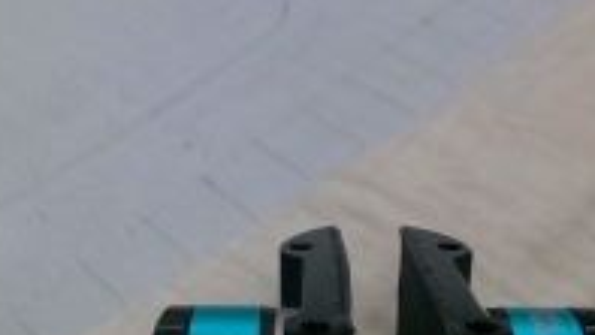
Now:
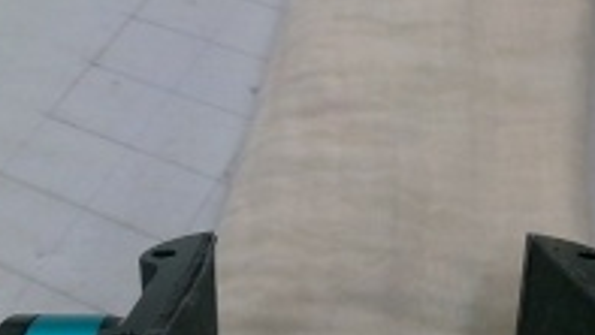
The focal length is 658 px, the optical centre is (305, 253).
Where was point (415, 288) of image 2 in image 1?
out of view
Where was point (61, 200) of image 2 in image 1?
[390, 103]
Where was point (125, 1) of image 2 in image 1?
out of view
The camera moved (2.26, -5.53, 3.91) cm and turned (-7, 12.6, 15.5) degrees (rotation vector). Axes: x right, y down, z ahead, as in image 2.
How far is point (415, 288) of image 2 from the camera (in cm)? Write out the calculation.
Match in image 1: out of view, so can't triangulate
Depth by eye ≈ 10.1 cm
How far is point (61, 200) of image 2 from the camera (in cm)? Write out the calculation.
Match in image 1: (390, 103)
Lens distortion: small
Corrected for the turn = (390, 103) rotated by (7, -12.6, -15.5) degrees = (191, 17)
Shift in y = 17 − 200 = -183 px
Pixels from centre = 17 − 253 = -236 px
Depth = (focal length × move down − pixels from centre × move ahead) ÷ shift = (658 × (-5.53) − (-236) × 3.91) ÷ (-183) = (-3638.74 − (-922.76)) ÷ (-183) = -2715.98 ÷ (-183) = 14.8 cm
